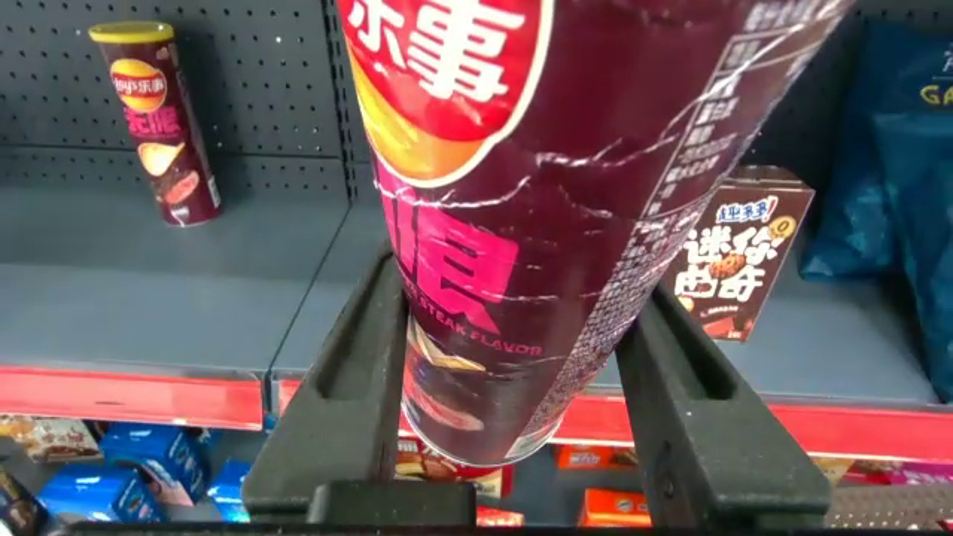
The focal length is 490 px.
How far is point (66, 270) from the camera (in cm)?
49.6
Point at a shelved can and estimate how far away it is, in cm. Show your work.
Location: (137, 43)
Opposite edges: (130, 131), (191, 107)
Span in the image = sqrt((191 - 130)^2 + (131 - 107)^2) = 66 px
Real span ≈ 6.1 cm
Depth = focal length * real span / span in the image = 490 * 6.1 / 66 = 45.3 cm
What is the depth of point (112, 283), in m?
0.48
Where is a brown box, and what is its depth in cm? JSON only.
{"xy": [730, 259], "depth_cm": 37.7}
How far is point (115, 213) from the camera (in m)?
0.57
